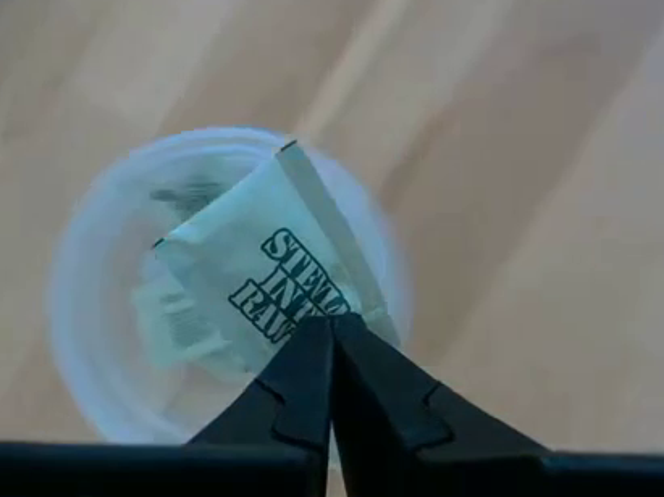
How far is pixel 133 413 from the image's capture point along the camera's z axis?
161 millimetres

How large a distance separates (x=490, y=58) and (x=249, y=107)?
0.313 ft

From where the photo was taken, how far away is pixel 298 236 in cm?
10.8

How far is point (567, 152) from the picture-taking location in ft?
0.694

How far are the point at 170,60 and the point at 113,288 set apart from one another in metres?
0.105

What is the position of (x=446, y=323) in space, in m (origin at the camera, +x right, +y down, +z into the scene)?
(0.043, 0.029, 0.210)

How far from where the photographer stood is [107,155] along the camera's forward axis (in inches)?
8.20

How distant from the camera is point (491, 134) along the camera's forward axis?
0.211m

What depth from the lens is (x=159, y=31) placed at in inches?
8.24

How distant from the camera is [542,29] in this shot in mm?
212

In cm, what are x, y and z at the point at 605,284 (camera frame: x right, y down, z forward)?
(10.2, 1.4, 21.1)

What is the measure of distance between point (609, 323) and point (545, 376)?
0.102 feet

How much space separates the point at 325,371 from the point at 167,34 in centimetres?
18.1

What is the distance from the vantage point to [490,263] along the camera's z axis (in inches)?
8.29

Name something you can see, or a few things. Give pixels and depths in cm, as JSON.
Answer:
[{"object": "held sachet", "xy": [267, 283], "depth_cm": 10.9}, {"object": "cup", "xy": [105, 294], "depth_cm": 15.5}]
